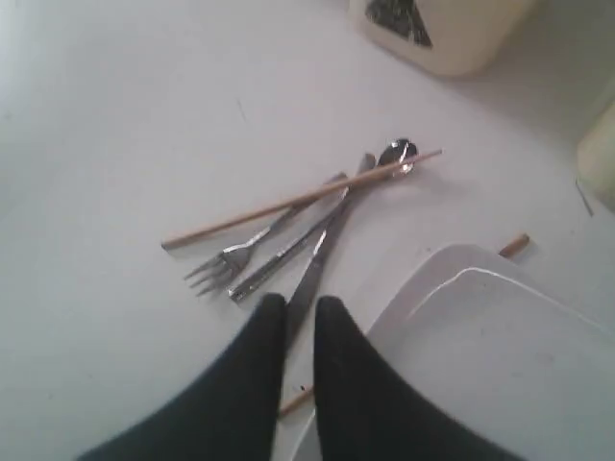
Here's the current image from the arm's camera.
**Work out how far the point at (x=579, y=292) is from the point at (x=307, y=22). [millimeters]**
364 mm.

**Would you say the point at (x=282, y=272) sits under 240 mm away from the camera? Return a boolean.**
False

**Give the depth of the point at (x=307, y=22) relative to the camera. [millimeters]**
507 mm.

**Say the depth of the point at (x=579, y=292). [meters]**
0.363 m.

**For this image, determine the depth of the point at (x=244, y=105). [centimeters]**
45.2 cm.

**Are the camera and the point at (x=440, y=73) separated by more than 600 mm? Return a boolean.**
False

